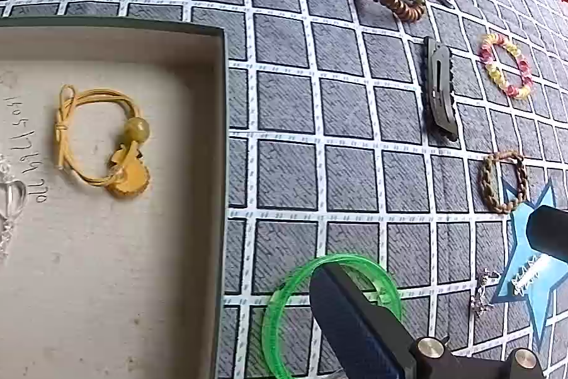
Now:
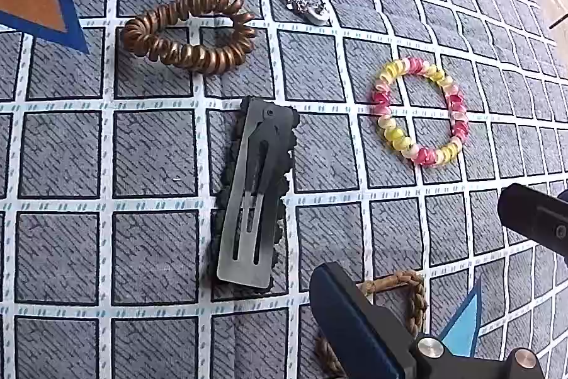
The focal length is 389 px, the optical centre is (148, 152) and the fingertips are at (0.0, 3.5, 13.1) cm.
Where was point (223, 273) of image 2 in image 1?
[439, 123]
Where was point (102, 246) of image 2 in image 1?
[371, 104]
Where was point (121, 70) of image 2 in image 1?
[359, 10]
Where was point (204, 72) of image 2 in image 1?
[403, 19]
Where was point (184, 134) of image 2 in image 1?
[400, 50]
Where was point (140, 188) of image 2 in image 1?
[385, 74]
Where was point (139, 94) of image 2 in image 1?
[372, 25]
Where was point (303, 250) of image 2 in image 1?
[464, 126]
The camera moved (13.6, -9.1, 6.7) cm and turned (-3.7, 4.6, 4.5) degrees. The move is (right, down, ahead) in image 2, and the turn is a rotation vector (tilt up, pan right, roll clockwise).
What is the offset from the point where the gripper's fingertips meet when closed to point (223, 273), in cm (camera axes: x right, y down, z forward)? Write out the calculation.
Match in image 1: (439, 123)
Lens distortion: too large to triangulate
Estimated depth ≈ 14.2 cm
Right of the camera ≈ 2.9 cm
Down from the camera ≈ 4.6 cm
From the fingertips = (right, down, depth) - fingertips = (2.9, 4.6, 14.2) - (0.0, 3.5, 13.1) = (2.9, 1.1, 1.1) cm
Between the fingers? maybe
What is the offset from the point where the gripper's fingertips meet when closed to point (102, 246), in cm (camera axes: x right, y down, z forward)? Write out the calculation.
Match in image 1: (371, 104)
Lens distortion: too large to triangulate
Estimated depth ≈ 15.3 cm
Right of the camera = (x - centre x) · depth / focal length = (102 - 148) · 15.3 / 389 = -1.8 cm
Down from the camera = (y - centre y) · depth / focal length = (246 - 152) · 15.3 / 389 = 3.7 cm
From the fingertips = (right, down, depth) - fingertips = (-1.8, 3.7, 15.3) - (0.0, 3.5, 13.1) = (-1.8, 0.2, 2.2) cm
Between the fingers? no
